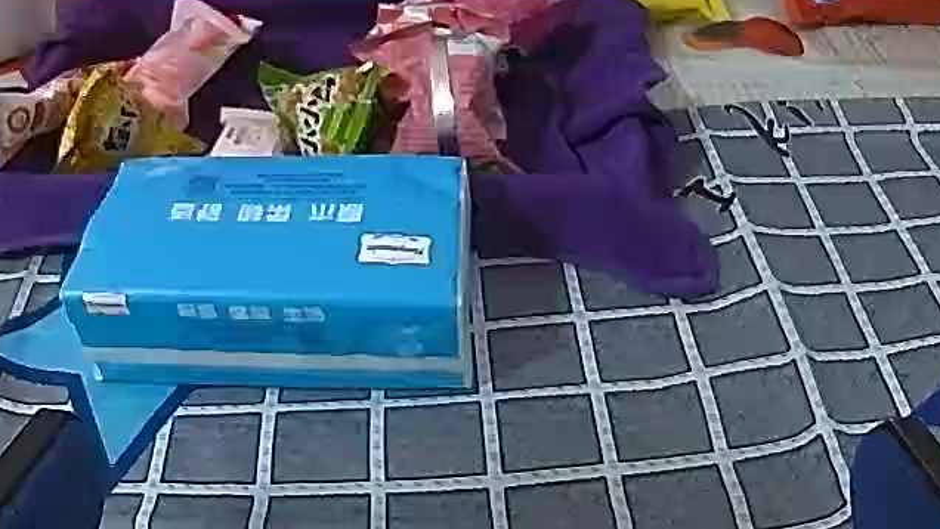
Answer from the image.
<question>For the blue pack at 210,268 to be kept by the crop, which half of the frame should be trimmed off, right or left?</question>
<answer>right</answer>
<question>Ranked by vertical place in the image, with rank 1 nearest the top edge, which of the green snack packet at 325,108 or the blue pack has the lower-numbered rank?</question>
<answer>the green snack packet</answer>
